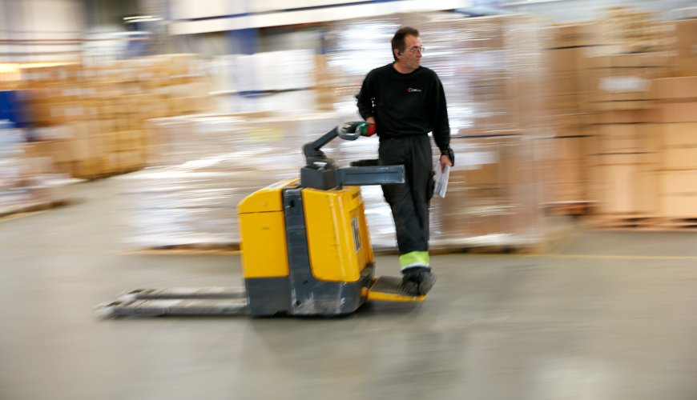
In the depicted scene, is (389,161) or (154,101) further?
(154,101)

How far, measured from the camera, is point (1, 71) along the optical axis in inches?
684

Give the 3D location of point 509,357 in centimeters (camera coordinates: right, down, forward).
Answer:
(77, 75, 364)

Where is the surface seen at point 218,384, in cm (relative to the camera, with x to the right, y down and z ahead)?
(-60, 86, 353)

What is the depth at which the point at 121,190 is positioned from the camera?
11.0 metres

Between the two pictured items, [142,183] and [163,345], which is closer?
[163,345]

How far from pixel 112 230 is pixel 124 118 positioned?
4.93 m

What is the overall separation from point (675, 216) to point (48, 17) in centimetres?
1933

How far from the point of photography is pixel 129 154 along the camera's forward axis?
42.2ft

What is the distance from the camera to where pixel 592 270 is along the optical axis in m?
5.26

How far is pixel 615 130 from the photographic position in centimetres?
662

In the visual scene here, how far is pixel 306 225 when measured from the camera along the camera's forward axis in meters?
4.32

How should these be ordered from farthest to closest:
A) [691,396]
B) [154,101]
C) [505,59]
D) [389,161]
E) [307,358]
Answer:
1. [154,101]
2. [505,59]
3. [389,161]
4. [307,358]
5. [691,396]

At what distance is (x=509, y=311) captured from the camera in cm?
440

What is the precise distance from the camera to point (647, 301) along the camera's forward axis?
14.7 ft

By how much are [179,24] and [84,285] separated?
6724 millimetres

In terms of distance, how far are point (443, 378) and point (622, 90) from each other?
410cm

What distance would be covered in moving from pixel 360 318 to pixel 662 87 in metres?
3.68

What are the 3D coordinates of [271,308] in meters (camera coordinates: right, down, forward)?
(-0.45, 0.64, 4.47)

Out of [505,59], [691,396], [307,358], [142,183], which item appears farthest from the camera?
[142,183]

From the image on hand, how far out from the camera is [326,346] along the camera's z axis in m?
3.95

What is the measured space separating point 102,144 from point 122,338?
28.0ft

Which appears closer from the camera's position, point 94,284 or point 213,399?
point 213,399
